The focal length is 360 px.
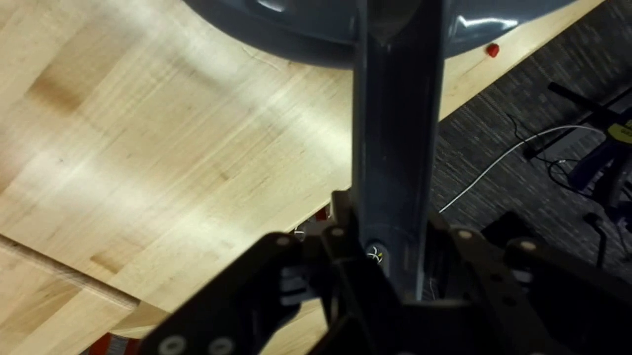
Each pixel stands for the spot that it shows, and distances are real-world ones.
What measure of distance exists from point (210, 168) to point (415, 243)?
6.82 inches

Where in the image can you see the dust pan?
(395, 124)

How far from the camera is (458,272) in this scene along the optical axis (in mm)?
120

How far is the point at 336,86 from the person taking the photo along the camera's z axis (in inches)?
9.53

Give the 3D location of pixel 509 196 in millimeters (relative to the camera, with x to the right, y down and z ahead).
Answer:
(883, 86, 1663)

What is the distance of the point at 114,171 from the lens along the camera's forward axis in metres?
0.26

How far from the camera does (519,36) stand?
0.24 meters

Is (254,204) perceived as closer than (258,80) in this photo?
No

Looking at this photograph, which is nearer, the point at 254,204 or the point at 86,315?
the point at 254,204

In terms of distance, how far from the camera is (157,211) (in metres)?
0.28

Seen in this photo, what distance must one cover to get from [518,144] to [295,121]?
4.960 feet

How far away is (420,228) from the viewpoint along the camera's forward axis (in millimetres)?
137

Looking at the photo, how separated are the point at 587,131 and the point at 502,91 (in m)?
0.39

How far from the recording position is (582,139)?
144.7cm

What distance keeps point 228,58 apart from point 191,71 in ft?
0.08

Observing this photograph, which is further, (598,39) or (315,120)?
(598,39)

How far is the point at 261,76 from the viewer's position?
23.1 centimetres

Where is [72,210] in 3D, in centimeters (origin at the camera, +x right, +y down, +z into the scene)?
(-18.3, 2.5, 27.3)
